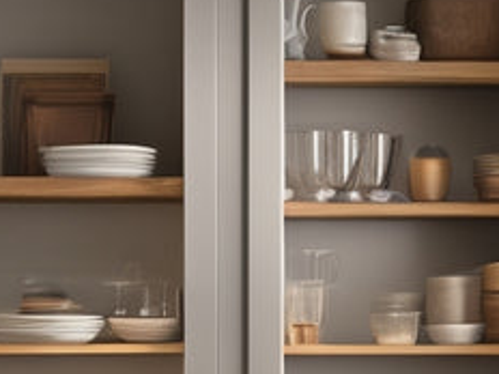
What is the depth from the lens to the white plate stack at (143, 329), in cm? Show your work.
Opposite edges: (108, 328), (179, 329)
Physical span across the line of sight ≈ 17.9 cm
Span in the image = √((179 − 108)² + (329 − 328)²) = 71 px
Focal length ≈ 1570 px
Depth = focal length × physical span / span in the image = 1570 × 17.9 / 71 = 395.8 cm
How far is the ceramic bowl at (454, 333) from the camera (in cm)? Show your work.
Opposite edges: (426, 335), (483, 333)
Physical span across the line of sight ≈ 14.2 cm
Span in the image = √((483 − 426)² + (335 − 333)²) = 57 px
Depth = focal length × physical span / span in the image = 1570 × 14.2 / 57 = 391.1 cm
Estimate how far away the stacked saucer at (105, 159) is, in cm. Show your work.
Opposite edges: (41, 159), (156, 160)
Physical span across the line of sight ≈ 28.8 cm
Span in the image = √((156 − 41)² + (160 − 159)²) = 115 px
Depth = focal length × physical span / span in the image = 1570 × 28.8 / 115 = 393.2 cm
